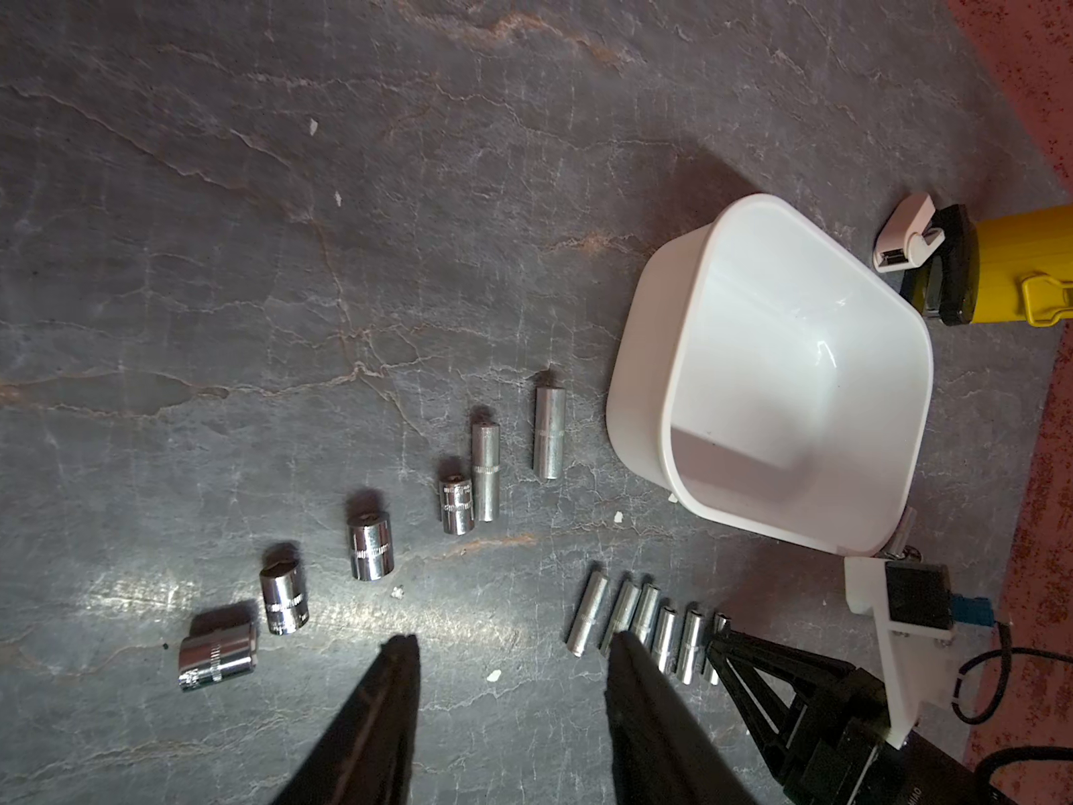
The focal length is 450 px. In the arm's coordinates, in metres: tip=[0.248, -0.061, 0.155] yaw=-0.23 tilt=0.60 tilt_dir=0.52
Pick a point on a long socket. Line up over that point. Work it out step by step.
Long socket: at (594, 594)
Going straight down, the gripper lands at: (382, 486)
Error right in the image ≈ 0.125 m
Error up in the image ≈ -0.078 m
Image right, in the arm's axes = (cos(yaw), sin(yaw)) = (cos(-0.23), sin(-0.23)) = (0.974, -0.228)
Image up, in the arm's axes = (-sin(yaw), cos(yaw)) = (0.228, 0.974)
Move = error right · image right + error up · image up = 0.125 · (0.974, -0.228) + (-0.078) · (0.228, 0.974) = (0.104, -0.104) m
Target = tip + move = (0.248, -0.061) + (0.104, -0.104) = (0.352, -0.165) m
Length of the move = √(0.104² + (-0.104)²) = 0.147 m
Lined up before moving (within 0.02 m)? 0.147 ≥ 0.02, so no
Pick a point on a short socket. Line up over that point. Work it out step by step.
Short socket: at (366, 526)
Going straight down, the gripper lands at: (382, 486)
Error right in the image ≈ -0.010 m
Error up in the image ≈ -0.013 m
Image right, in the arm's axes = (cos(yaw), sin(yaw)) = (cos(-0.23), sin(-0.23)) = (0.974, -0.228)
Image up, in the arm's axes = (-sin(yaw), cos(yaw)) = (0.228, 0.974)
Move = error right · image right + error up · image up = -0.010 · (0.974, -0.228) + (-0.013) · (0.228, 0.974) = (-0.013, -0.010) m
Target = tip + move = (0.248, -0.061) + (-0.013, -0.010) = (0.235, -0.071) m
Length of the move = √((-0.013)² + (-0.010)²) = 0.016 m
Lined up before moving (within 0.02 m)? 0.016 < 0.02, so yes
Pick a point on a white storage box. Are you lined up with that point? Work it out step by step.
White storage box: at (773, 378)
Going straight down, the gripper lands at: (382, 486)
Error right in the image ≈ 0.292 m
Error up in the image ≈ 0.044 m
Image right, in the arm's axes = (cos(yaw), sin(yaw)) = (cos(-0.23), sin(-0.23)) = (0.974, -0.228)
Image up, in the arm's axes = (-sin(yaw), cos(yaw)) = (0.228, 0.974)
Move = error right · image right + error up · image up = 0.292 · (0.974, -0.228) + 0.044 · (0.228, 0.974) = (0.294, -0.024) m
Target = tip + move = (0.248, -0.061) + (0.294, -0.024) = (0.542, -0.085) m
Length of the move = √(0.294² + (-0.024)²) = 0.295 m
Lined up (within 0.02 m)? 0.295 ≥ 0.02, so no
